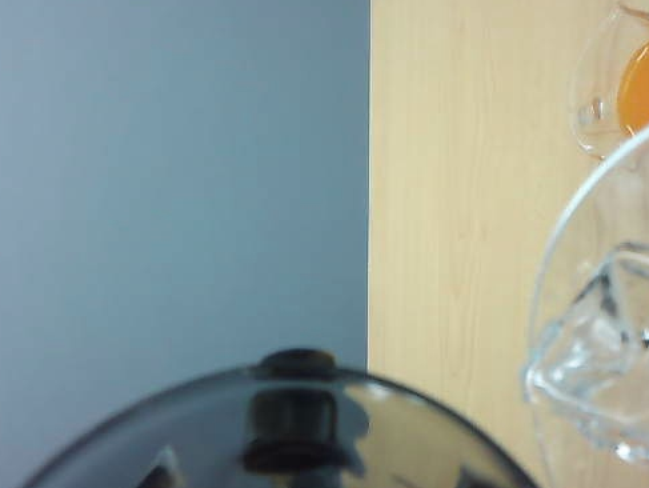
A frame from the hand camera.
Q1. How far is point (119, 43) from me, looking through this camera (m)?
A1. Depth: 0.586 metres.

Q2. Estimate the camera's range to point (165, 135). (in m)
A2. Somewhere near 0.601 metres.

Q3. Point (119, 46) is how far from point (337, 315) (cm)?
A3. That's roughly 34.0 centimetres.

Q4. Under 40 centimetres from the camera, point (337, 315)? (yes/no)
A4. No

